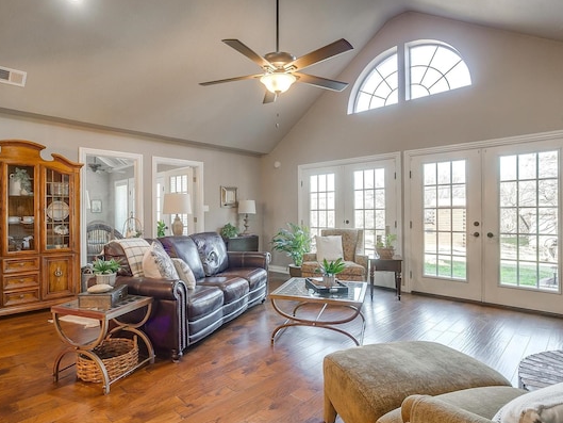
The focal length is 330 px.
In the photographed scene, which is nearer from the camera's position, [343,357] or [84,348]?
[343,357]

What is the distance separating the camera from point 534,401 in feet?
3.00

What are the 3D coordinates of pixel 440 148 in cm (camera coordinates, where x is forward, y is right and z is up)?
(472, 221, 88)

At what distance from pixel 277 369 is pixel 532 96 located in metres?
4.26

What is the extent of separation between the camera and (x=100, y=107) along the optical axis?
165 inches

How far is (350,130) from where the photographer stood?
5.63 meters

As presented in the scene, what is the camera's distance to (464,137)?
4554 millimetres

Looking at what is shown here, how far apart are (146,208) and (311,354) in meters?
3.48

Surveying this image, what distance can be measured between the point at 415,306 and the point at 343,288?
1682 millimetres

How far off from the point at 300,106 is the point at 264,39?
5.57 ft

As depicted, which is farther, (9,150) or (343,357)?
(9,150)

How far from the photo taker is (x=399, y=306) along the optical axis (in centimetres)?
428

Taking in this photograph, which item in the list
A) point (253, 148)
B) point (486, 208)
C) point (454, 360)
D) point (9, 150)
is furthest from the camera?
point (253, 148)

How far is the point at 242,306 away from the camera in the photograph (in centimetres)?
365

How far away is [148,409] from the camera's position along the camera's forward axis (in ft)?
6.44

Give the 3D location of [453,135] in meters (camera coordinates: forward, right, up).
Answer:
(4.64, 2.36, 1.04)

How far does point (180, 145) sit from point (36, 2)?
9.27 feet

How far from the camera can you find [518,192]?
417cm

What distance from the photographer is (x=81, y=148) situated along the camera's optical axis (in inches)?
173

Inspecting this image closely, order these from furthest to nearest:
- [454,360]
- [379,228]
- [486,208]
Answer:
1. [379,228]
2. [486,208]
3. [454,360]

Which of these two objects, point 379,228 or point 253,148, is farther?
point 253,148

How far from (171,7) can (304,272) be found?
366 centimetres

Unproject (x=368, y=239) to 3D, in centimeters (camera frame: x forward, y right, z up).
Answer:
(542, 141, -45)
